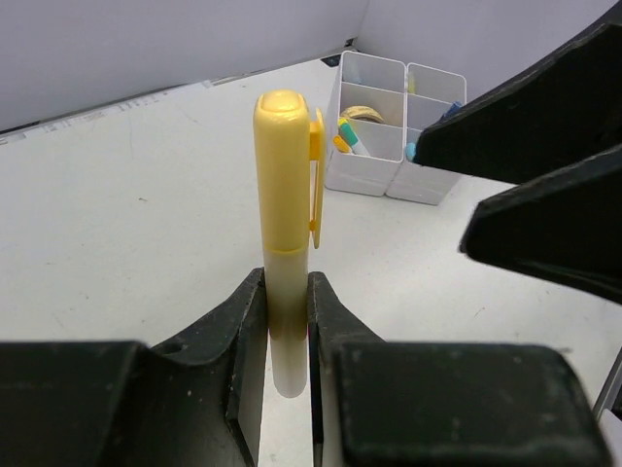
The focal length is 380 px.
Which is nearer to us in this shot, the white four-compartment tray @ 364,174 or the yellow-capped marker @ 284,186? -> yellow-capped marker
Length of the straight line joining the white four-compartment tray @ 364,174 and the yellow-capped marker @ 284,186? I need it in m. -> 0.447
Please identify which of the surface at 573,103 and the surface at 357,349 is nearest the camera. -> surface at 357,349
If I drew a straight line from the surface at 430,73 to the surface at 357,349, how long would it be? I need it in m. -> 0.613
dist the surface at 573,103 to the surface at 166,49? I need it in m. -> 0.614
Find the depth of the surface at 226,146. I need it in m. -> 0.566
